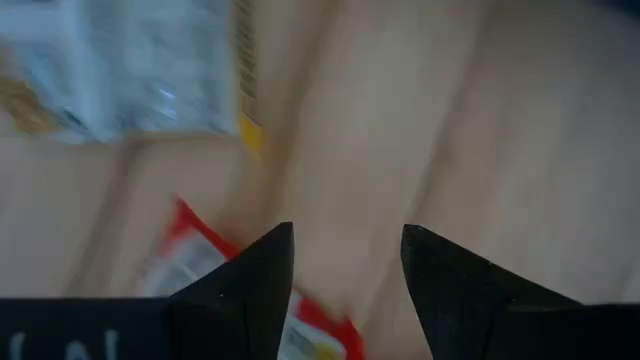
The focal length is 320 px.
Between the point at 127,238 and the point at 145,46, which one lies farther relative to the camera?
the point at 127,238

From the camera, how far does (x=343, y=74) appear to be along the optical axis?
0.549ft

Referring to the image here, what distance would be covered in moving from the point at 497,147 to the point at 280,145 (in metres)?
0.12

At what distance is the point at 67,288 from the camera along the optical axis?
16.9 cm

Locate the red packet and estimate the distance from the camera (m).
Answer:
(186, 270), 0.173 m

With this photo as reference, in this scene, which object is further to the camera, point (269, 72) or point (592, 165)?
point (592, 165)

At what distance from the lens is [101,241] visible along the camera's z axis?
168 mm

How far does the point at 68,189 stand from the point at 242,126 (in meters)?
0.10

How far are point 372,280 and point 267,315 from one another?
122 millimetres

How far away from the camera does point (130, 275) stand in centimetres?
17.1

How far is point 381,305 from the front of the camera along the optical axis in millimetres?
186

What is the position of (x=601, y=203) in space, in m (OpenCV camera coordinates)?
(0.166, 0.012, 0.190)

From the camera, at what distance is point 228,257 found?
17.4cm

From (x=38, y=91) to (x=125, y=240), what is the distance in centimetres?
7.9

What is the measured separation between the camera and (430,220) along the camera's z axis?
7.16 inches

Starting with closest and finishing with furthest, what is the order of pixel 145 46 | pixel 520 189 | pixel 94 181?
pixel 145 46
pixel 94 181
pixel 520 189

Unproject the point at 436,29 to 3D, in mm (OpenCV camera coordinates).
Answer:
(59, -80, 167)

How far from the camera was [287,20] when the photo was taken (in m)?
0.16
